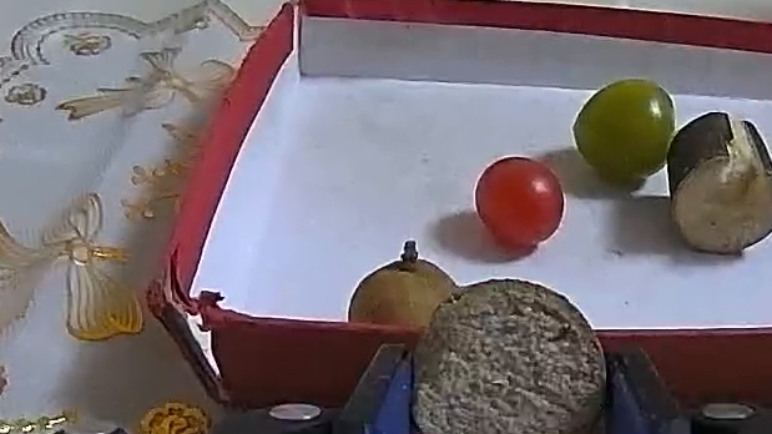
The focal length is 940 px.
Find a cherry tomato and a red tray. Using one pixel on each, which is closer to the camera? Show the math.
Cherry tomato: pixel (520, 203), depth ≈ 27.3 cm
Red tray: pixel (770, 376), depth ≈ 21.4 cm
Comparison: 21.4 < 27.3
Closer: red tray
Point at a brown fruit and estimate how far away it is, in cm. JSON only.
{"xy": [395, 294], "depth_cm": 21.7}
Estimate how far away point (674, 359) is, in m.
0.21
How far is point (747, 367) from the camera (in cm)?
21.1
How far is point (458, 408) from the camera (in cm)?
13.8
